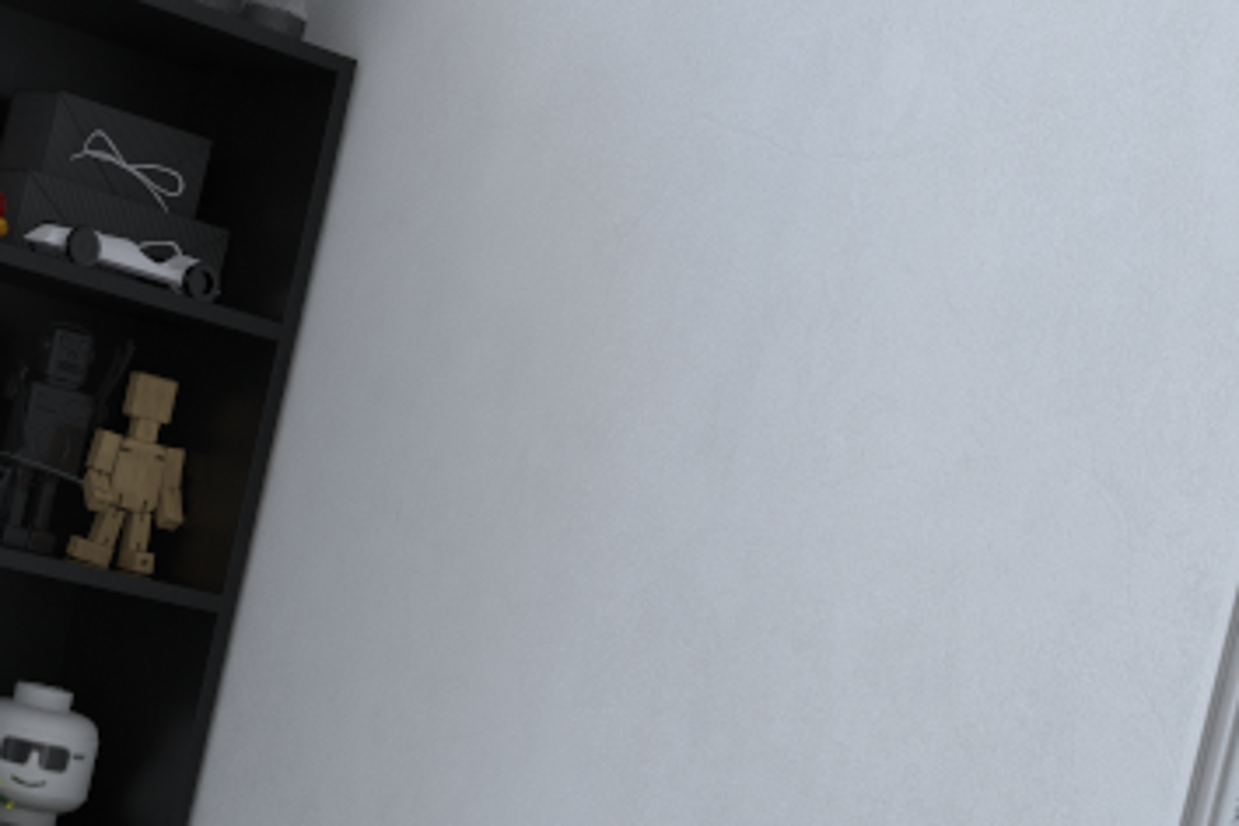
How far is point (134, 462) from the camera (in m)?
3.459
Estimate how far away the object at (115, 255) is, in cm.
335.2
